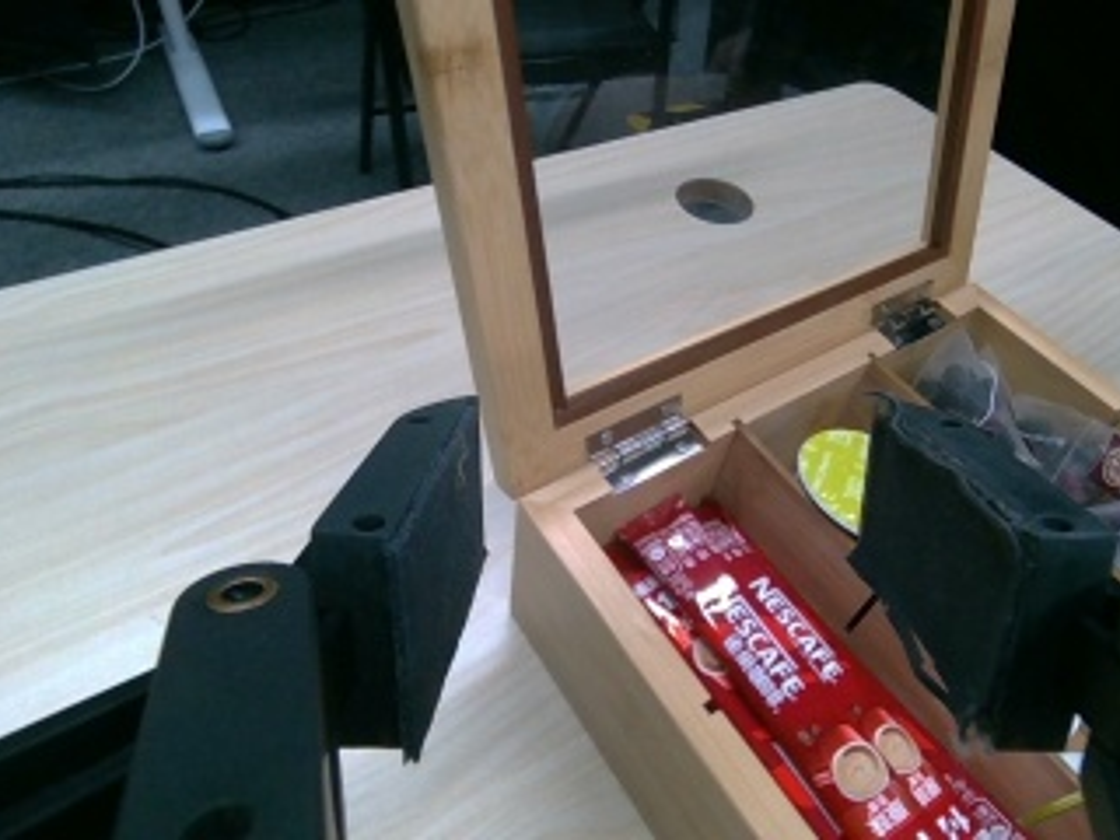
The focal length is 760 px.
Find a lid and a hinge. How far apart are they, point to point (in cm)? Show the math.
Lid: pixel (789, 204), depth: about 26.5 cm
Hinge: pixel (652, 442), depth: about 24.8 cm
Difference in the image plane: about 9.6 cm
Depth difference = 26.5 - 24.8 = 1.7 cm
Straight-line distance = sqrt(difference in the image plane^2 + depth difference^2) = sqrt(9.6^2 + 1.7^2) = 9.7 cm
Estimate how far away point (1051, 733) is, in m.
0.075
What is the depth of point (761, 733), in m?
0.215
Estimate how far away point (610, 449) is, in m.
0.242
